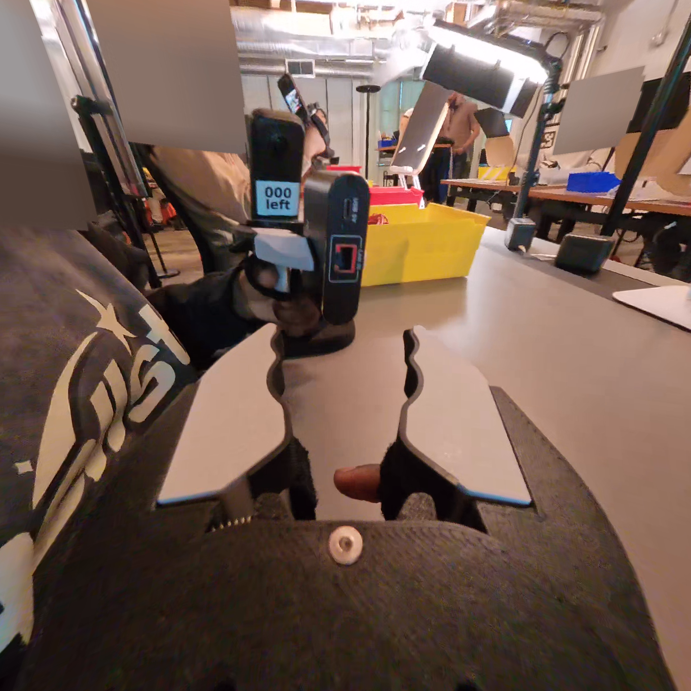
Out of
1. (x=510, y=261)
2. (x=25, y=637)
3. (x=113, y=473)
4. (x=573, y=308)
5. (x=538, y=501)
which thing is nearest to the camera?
(x=538, y=501)

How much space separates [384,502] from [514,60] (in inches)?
37.31

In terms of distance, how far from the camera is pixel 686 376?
11.47 inches

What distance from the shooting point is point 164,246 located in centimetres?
364.2

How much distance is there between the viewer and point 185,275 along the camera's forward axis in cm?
277.6

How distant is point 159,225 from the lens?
160.92 inches

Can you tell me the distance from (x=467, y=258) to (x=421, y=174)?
4170mm

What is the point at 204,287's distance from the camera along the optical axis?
0.326 metres

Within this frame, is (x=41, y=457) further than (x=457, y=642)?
Yes

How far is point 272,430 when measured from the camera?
0.248 feet

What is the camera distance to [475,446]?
0.072m

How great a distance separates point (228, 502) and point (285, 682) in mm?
32

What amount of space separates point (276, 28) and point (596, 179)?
214.00 inches

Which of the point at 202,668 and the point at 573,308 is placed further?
the point at 573,308

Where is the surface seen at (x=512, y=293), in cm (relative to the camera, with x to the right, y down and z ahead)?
(27.3, -8.5, 47.5)

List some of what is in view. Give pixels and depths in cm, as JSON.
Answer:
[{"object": "switch", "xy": [342, 250], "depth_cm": 14.7}, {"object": "yellow bin", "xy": [422, 243], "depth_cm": 47.2}]

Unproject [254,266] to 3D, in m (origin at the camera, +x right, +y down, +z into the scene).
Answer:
(-0.065, -0.057, 0.209)

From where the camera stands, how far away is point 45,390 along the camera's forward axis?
172 millimetres
